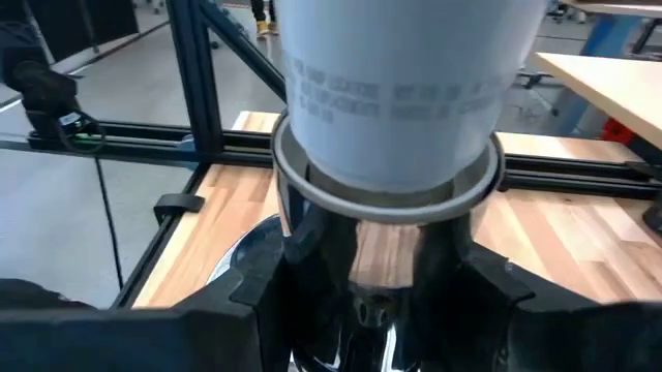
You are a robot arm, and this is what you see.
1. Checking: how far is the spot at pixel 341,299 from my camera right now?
approx. 7.2 cm
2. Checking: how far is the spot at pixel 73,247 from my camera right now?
approx. 124.7 cm
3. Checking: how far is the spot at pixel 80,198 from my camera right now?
approx. 145.1 cm
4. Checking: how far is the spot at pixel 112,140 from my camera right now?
approx. 52.1 cm
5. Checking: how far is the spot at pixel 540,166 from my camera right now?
approx. 53.7 cm
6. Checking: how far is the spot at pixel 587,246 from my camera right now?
approx. 42.7 cm
